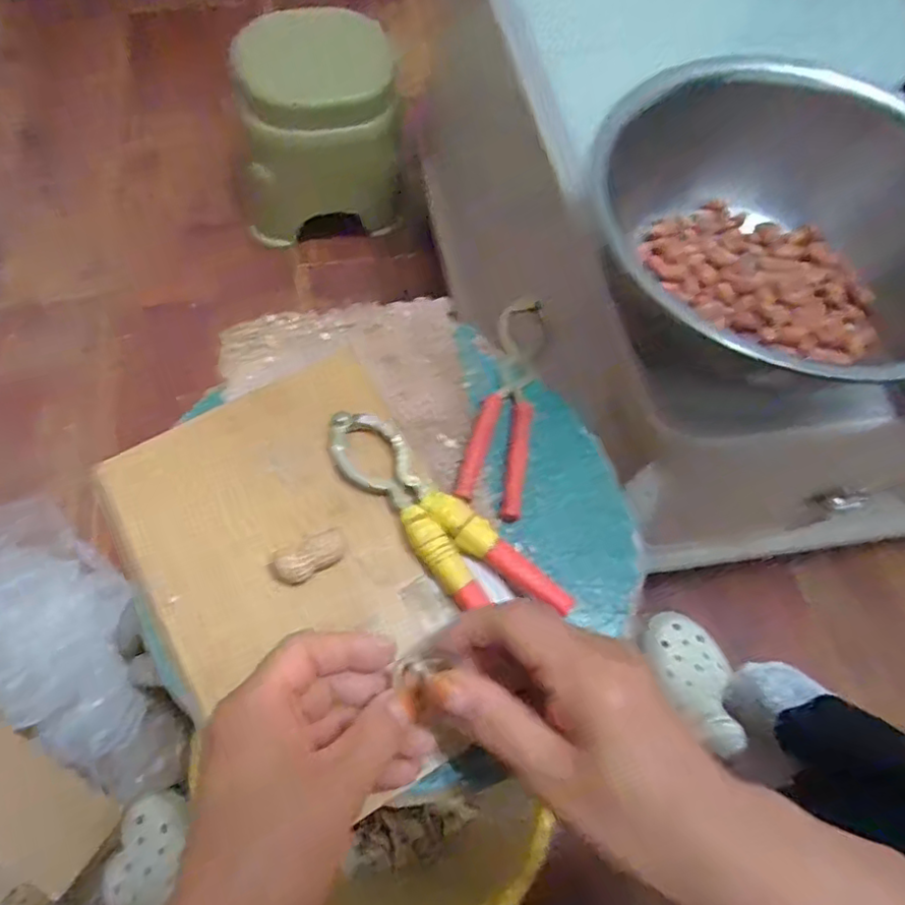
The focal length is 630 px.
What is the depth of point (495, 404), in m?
0.380
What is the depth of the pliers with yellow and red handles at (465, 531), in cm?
33.9
